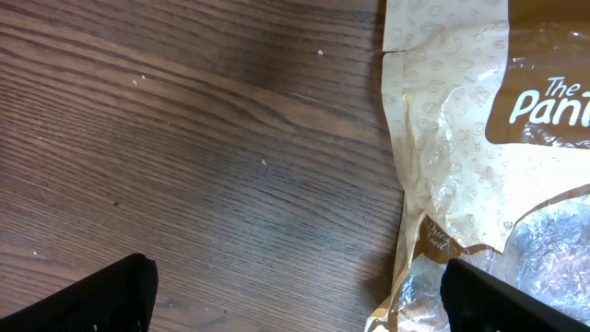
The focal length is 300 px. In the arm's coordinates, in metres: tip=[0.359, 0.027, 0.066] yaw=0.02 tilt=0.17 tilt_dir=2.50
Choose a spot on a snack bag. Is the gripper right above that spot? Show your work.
Snack bag: at (486, 84)
Where the gripper would land: (312, 182)
Error right in the image ≈ 0.066 m
Error up in the image ≈ 0.057 m
Image right, in the arm's axes = (cos(yaw), sin(yaw)) = (cos(0.02), sin(0.02)) = (1.000, 0.020)
Image up, in the arm's axes = (-sin(yaw), cos(yaw)) = (-0.020, 1.000)
Move = error right × image right + error up × image up = 0.066 × (1.000, 0.020) + 0.057 × (-0.020, 1.000) = (0.065, 0.058) m
New position = tip + move = (0.359, 0.027) + (0.065, 0.058) = (0.424, 0.085) m
Length of the move = √(0.065² + 0.058²) = 0.087 m
Lined up (within 0.02 m)? 0.087 ≥ 0.02, so no
